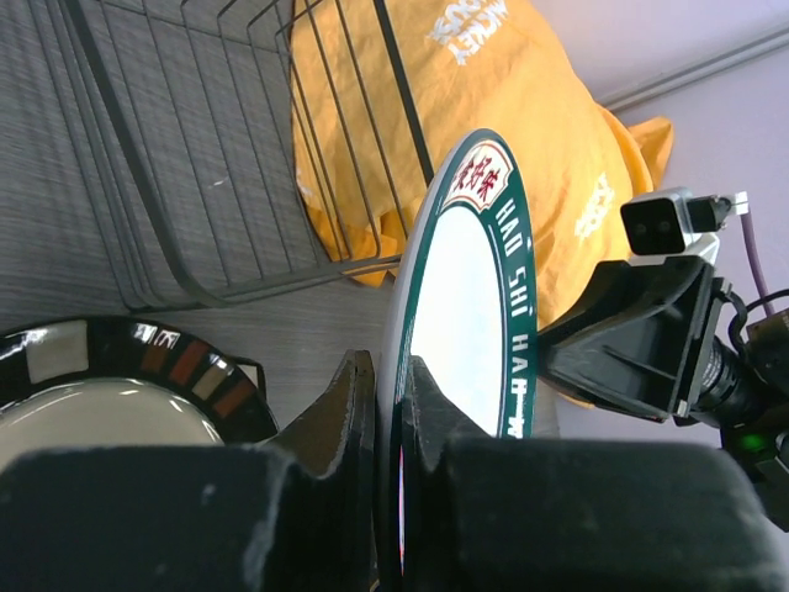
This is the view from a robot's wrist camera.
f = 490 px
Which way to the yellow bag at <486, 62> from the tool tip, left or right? right
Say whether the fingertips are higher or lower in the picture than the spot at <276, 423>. higher
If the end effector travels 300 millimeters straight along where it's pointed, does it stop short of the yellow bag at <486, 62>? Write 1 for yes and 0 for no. 1
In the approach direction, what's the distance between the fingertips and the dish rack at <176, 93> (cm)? 25.9
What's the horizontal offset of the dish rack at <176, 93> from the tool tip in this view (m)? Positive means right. -0.154
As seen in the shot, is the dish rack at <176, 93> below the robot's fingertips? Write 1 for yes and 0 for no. 0
